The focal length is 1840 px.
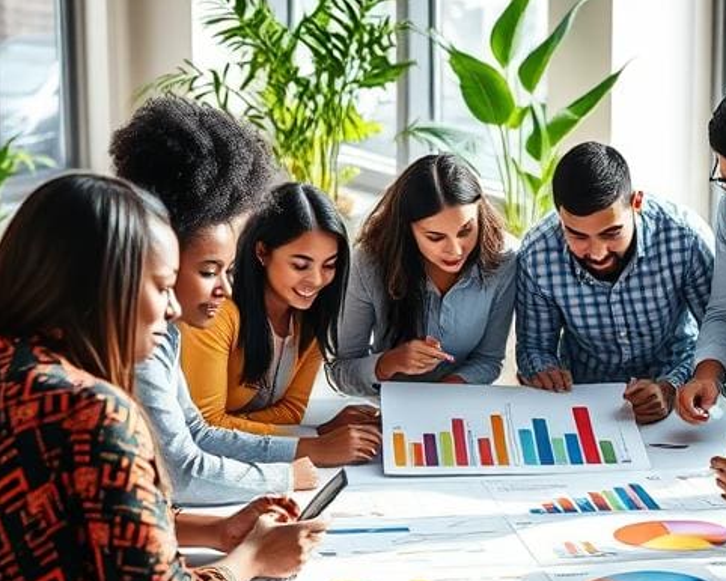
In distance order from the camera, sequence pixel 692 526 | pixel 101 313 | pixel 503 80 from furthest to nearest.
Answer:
pixel 503 80
pixel 692 526
pixel 101 313

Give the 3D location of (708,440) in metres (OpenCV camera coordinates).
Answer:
(0.65, 0.28, 3.43)

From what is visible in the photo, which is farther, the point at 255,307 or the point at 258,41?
the point at 258,41

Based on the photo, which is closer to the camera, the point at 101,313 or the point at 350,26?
the point at 101,313

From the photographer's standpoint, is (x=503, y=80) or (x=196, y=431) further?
(x=503, y=80)

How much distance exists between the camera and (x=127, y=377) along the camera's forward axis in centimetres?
236

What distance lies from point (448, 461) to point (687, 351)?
0.87 m

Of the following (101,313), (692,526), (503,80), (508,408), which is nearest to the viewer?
(101,313)

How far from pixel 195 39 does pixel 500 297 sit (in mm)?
4918

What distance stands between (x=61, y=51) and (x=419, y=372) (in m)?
5.93

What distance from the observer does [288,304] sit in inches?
142

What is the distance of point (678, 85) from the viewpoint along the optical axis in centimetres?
639

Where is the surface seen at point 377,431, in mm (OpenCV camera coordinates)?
(26, 259, 3396)

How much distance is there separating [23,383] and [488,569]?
82 cm

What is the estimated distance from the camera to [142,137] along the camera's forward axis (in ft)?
11.2

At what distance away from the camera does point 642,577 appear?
2679 millimetres

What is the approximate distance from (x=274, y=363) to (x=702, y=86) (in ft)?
10.7

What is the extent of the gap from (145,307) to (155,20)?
21.8 ft

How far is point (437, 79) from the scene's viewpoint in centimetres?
810

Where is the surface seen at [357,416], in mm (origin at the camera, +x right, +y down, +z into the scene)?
(-10, 236, 3462)

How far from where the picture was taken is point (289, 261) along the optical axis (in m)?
3.52

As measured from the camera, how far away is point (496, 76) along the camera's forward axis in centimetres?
583

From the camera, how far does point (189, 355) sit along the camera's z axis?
137 inches
